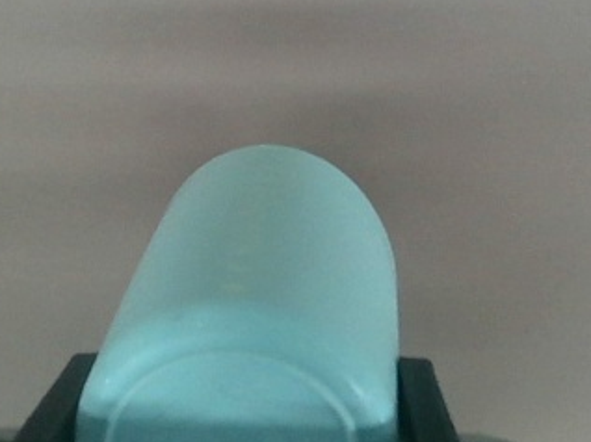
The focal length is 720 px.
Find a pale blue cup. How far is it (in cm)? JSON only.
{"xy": [238, 433], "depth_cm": 11.7}
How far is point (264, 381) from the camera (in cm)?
11.6
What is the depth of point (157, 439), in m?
0.118
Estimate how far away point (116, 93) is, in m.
0.426
